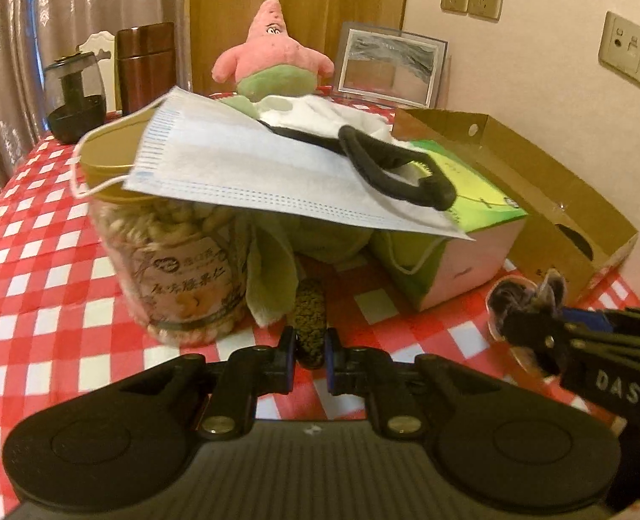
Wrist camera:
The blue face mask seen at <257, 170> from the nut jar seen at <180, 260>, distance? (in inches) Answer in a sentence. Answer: Taking depth into account, the blue face mask seen at <257, 170> and the nut jar seen at <180, 260> are 2.5 inches apart.
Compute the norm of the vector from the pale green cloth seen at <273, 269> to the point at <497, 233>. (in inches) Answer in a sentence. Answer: The distance from the pale green cloth seen at <273, 269> to the point at <497, 233> is 6.3 inches.
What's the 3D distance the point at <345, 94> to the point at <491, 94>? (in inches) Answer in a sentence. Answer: The segment joining the point at <345, 94> and the point at <491, 94> has a length of 11.7 inches.
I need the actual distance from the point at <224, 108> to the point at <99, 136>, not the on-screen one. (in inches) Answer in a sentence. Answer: The distance separating the point at <224, 108> and the point at <99, 136> is roughly 3.0 inches.
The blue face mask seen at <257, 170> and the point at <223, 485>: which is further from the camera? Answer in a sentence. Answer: Between the blue face mask seen at <257, 170> and the point at <223, 485>, the object deeper in the scene is the blue face mask seen at <257, 170>.
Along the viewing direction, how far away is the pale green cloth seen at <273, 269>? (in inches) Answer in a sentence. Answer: The pale green cloth seen at <273, 269> has a depth from the camera of 8.2 inches.
